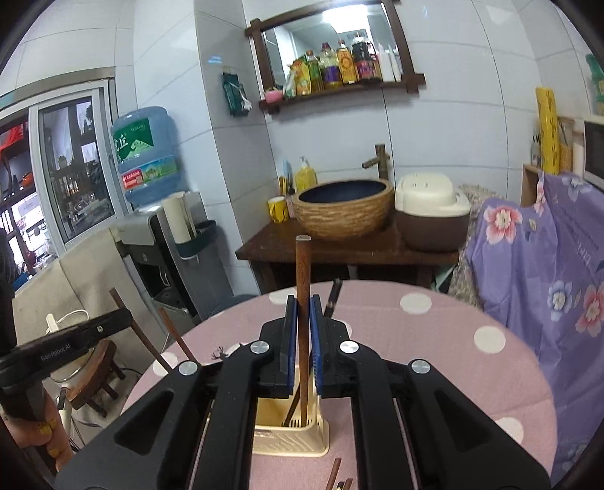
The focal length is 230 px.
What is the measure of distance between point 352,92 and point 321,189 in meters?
0.47

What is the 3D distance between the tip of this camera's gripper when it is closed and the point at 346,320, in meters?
0.35

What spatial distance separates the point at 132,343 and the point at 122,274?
339 millimetres

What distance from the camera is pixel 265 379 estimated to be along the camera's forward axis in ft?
0.22

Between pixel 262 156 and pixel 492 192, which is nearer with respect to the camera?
pixel 492 192

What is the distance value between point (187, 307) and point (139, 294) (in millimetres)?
324

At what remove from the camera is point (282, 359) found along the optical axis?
75mm

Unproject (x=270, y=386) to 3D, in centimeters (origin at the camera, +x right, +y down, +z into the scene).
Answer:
(-1.1, 4.7, 6.5)

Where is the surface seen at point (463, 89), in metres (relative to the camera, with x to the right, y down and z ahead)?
(0.690, -0.660, 0.644)

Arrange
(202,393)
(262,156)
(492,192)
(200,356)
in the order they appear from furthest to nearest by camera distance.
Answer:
(262,156), (492,192), (200,356), (202,393)

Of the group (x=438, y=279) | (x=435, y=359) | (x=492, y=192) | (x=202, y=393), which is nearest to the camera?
(x=202, y=393)

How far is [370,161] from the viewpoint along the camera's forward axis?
2.815 feet

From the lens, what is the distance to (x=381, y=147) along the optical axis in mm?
850

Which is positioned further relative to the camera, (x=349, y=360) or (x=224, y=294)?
(x=224, y=294)

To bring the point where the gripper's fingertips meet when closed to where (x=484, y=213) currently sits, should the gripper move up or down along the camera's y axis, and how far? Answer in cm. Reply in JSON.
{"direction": "up", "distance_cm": 12.7}

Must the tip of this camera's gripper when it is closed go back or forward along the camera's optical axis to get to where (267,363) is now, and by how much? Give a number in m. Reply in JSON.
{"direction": "back", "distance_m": 0.055}

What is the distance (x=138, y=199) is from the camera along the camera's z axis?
0.73m

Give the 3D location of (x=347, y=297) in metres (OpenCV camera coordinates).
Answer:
(0.103, 0.124, 0.513)

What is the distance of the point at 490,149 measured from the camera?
28.10 inches

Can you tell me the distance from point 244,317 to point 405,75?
3.379 feet

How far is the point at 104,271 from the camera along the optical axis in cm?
73.1

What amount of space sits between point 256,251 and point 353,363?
793 mm

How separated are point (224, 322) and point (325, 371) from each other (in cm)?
49.7

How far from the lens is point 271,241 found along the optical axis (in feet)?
2.93

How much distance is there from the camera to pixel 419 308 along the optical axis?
0.43m

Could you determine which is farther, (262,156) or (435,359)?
(262,156)

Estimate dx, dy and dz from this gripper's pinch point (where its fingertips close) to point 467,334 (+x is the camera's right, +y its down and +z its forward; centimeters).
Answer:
(30.4, 13.3, 19.6)
